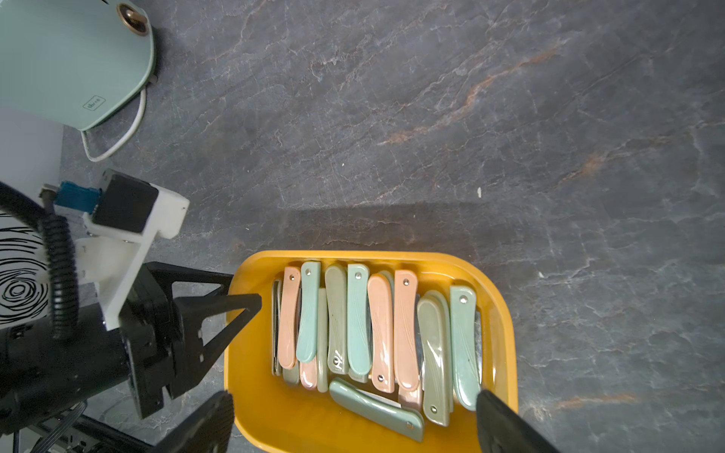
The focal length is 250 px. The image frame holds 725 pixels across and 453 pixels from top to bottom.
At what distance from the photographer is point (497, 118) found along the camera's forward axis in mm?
237

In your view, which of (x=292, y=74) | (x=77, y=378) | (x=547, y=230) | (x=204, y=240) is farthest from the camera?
(x=204, y=240)

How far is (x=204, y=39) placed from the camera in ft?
1.298

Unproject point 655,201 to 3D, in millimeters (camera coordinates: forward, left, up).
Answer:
(194, -229, 17)

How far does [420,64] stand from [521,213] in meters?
0.173

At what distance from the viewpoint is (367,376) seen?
0.238 m

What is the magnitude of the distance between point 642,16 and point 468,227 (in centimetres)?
20.4

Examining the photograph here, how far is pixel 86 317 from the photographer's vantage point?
16.8 centimetres

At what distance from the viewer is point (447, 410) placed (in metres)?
0.208

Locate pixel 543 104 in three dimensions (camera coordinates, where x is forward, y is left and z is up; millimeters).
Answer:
(225, -166, 101)

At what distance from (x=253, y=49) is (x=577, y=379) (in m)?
0.497

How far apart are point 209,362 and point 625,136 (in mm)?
374

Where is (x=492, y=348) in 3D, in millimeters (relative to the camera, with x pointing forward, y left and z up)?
(202, -108, -91)

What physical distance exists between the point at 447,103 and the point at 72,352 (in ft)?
1.117

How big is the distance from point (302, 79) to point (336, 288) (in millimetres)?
247

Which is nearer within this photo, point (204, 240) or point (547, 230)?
point (547, 230)

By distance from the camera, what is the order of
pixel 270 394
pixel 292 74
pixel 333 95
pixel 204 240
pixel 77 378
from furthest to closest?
pixel 204 240
pixel 292 74
pixel 333 95
pixel 270 394
pixel 77 378

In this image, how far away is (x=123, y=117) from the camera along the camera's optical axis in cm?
46.0

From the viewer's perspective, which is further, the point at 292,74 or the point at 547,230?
the point at 292,74

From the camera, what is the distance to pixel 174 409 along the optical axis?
0.364 m

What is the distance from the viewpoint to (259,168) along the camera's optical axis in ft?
1.105

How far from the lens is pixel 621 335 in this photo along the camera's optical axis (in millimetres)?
195

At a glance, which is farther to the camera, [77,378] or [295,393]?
[295,393]
